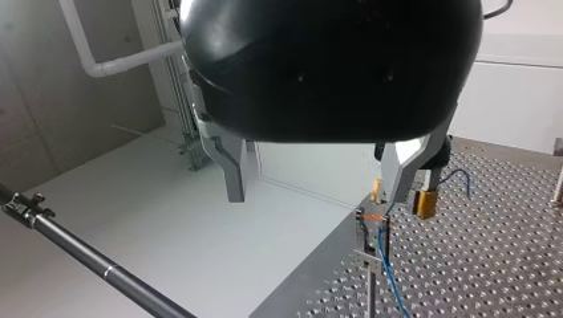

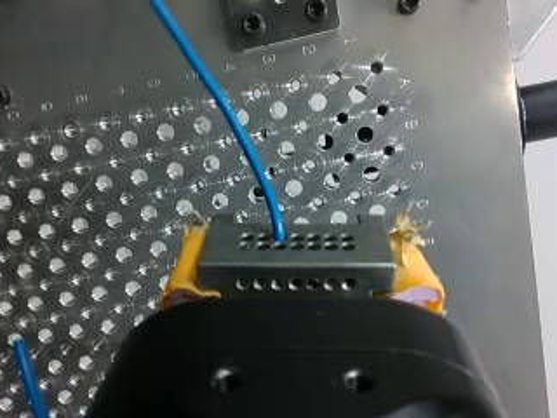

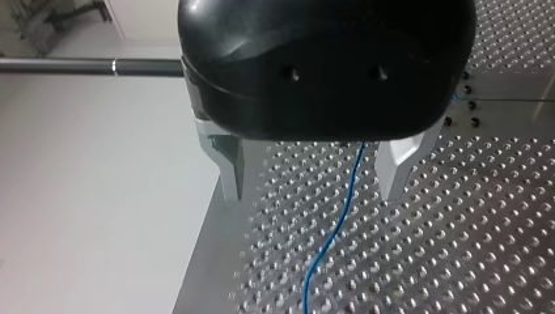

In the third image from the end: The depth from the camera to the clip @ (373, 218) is 0.37 m.
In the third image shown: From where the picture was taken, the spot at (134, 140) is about 1.56 m away.
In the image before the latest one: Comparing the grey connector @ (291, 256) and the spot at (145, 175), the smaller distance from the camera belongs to the grey connector @ (291, 256).
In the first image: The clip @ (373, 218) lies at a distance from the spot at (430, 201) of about 0.09 m.
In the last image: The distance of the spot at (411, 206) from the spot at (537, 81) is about 0.26 m.
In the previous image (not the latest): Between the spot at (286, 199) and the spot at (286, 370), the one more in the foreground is the spot at (286, 370).
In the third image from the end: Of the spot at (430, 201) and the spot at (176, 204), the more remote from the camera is the spot at (176, 204).
